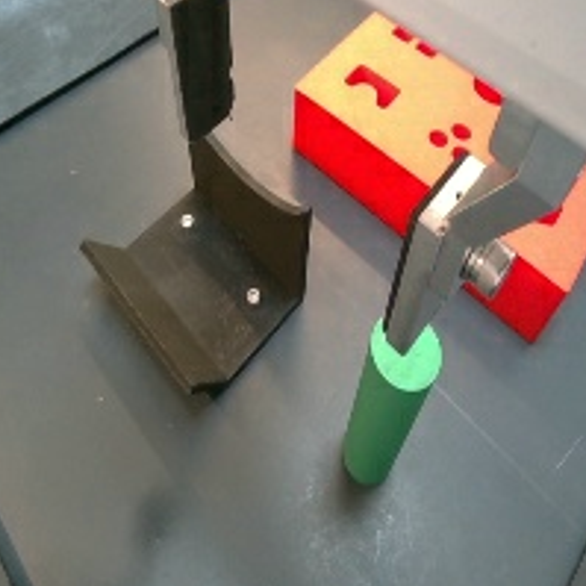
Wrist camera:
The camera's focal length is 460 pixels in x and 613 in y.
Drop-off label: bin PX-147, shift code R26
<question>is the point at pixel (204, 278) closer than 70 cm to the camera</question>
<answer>yes</answer>
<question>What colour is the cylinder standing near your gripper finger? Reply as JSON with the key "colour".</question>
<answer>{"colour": "green"}</answer>
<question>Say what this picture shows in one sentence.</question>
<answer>It shows your gripper above a grey surface holding a green cylinder, a black bracket-like holder and a red and orange block.</answer>
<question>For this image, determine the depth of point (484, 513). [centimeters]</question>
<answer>28.1</answer>
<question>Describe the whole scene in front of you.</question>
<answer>Your two gripper fingers reach down over a dark grey surface, with one of them at the top of a green cylinder. A black curved holder with two screws sits to the left. Behind the cylinder is a block with red sides and a pale orange top that has red shapes on it.</answer>
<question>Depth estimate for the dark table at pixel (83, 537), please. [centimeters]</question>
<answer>26.3</answer>
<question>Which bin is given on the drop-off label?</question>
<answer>The drop-off label gives bin PX-147.</answer>
